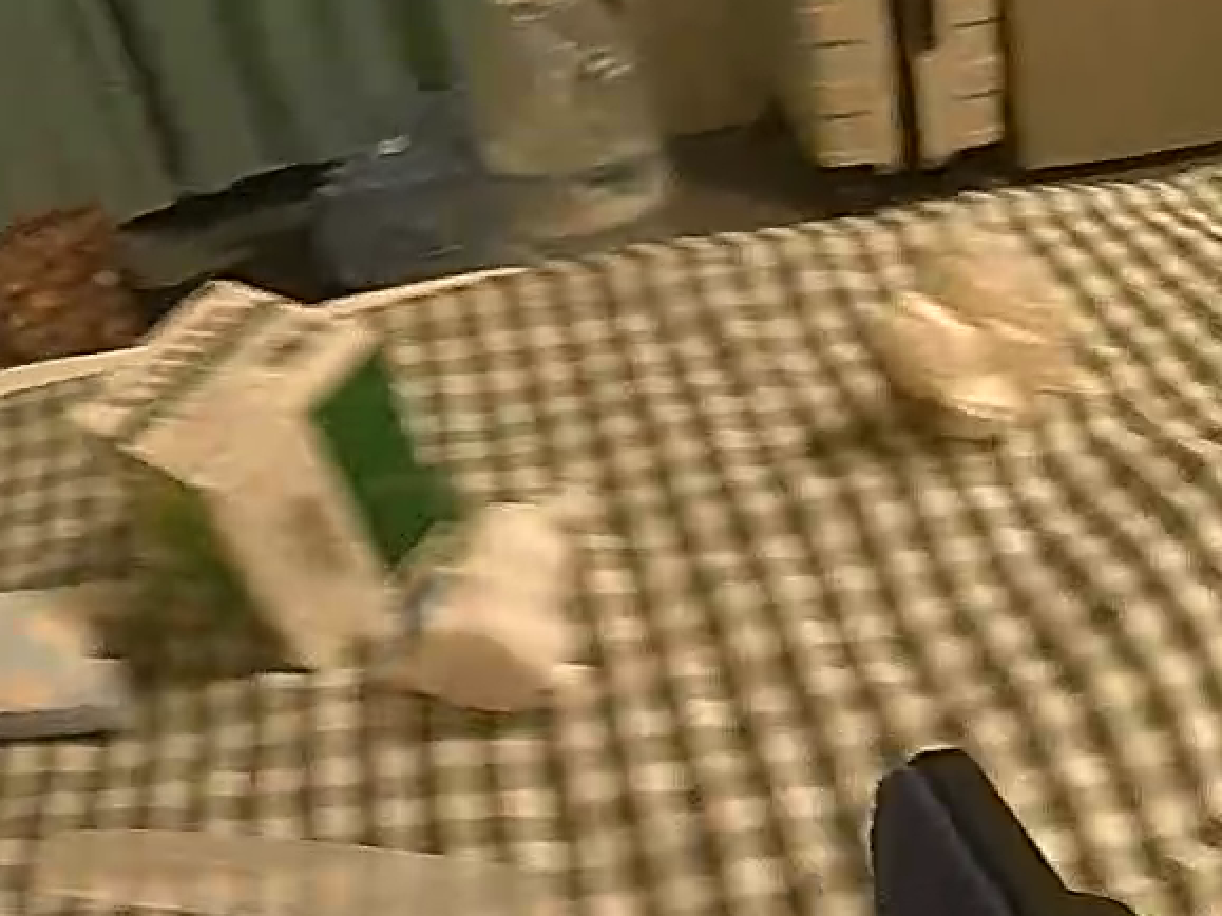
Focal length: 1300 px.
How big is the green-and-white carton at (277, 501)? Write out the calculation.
Actual span ≈ 12.8 cm
Endpoints: (183, 302), (351, 656)
Apparent span = √((351 - 183)² + (656 - 302)²) = 392 px
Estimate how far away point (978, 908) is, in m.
0.087
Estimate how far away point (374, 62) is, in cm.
213.7
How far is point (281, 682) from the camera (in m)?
0.407
